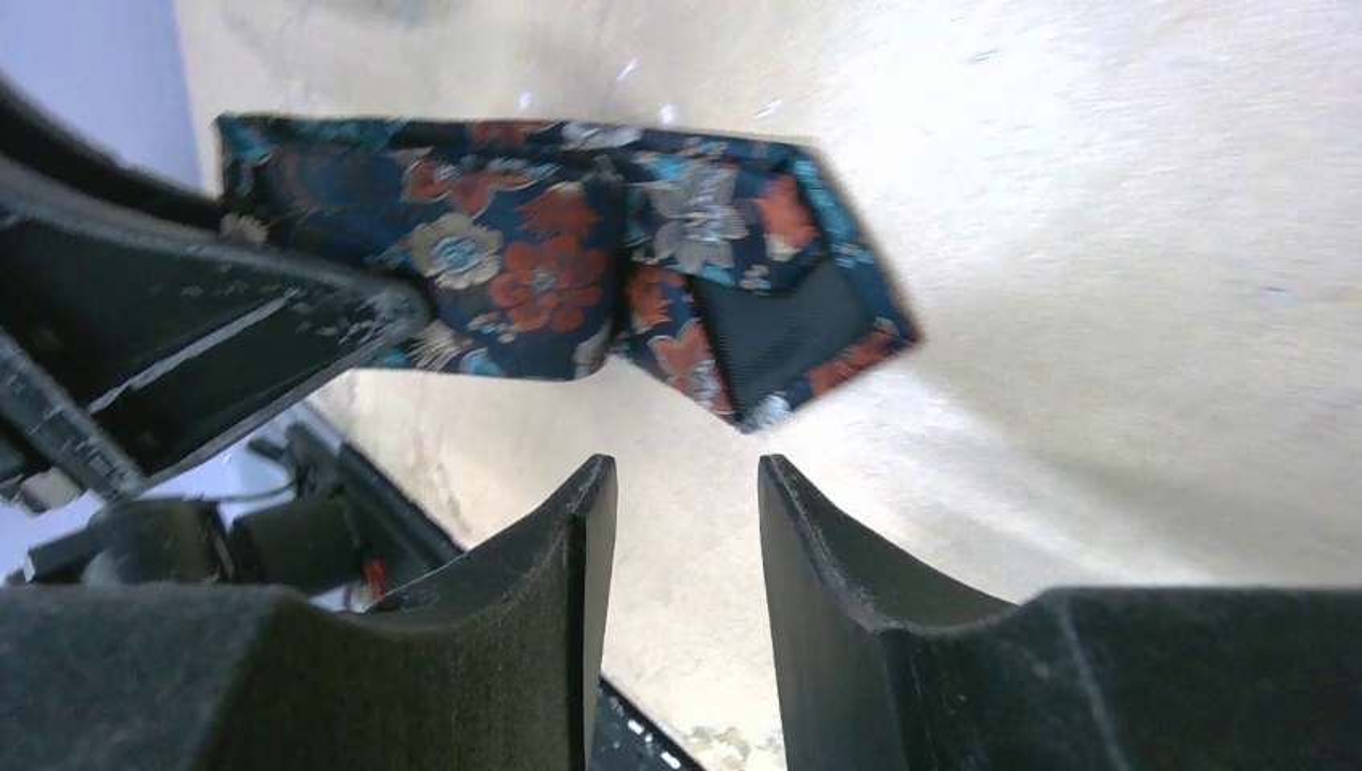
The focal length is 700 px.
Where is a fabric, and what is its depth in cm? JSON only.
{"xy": [588, 240], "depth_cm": 19.3}
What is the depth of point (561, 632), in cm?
8.7
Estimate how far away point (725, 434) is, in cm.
22.0
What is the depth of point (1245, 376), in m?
0.128
